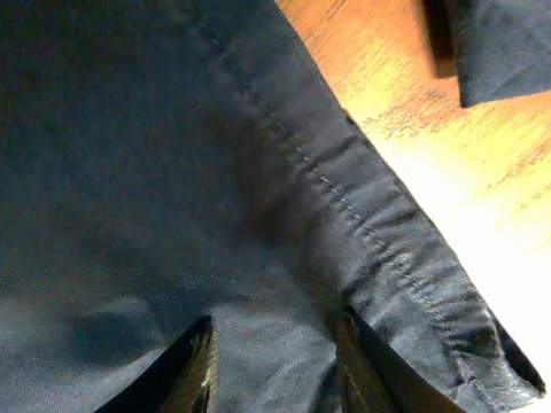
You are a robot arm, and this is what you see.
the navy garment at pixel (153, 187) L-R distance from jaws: Left 2.2 centimetres
